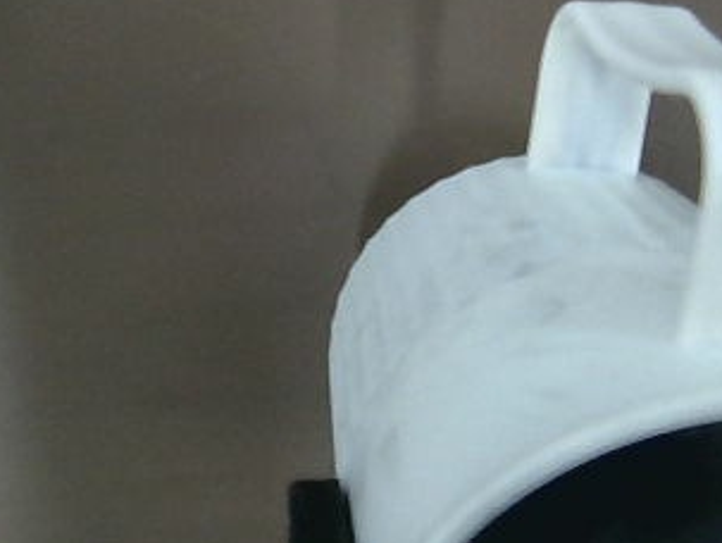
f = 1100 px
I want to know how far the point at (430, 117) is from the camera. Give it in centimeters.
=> 20.2
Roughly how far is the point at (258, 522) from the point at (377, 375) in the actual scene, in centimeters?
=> 8.2
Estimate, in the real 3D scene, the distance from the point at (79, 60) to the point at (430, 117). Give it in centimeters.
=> 6.5
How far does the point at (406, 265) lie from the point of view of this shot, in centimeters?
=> 18.4
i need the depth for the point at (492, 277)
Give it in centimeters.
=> 16.1
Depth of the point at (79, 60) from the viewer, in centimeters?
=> 19.4
